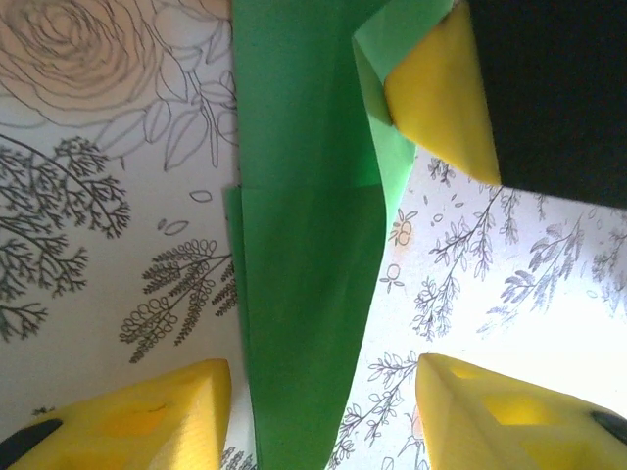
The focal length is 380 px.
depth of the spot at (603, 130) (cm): 6
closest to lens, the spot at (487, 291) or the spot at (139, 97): spot at (139, 97)
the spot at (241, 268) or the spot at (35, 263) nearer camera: spot at (35, 263)
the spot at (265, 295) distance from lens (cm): 11
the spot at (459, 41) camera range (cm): 7
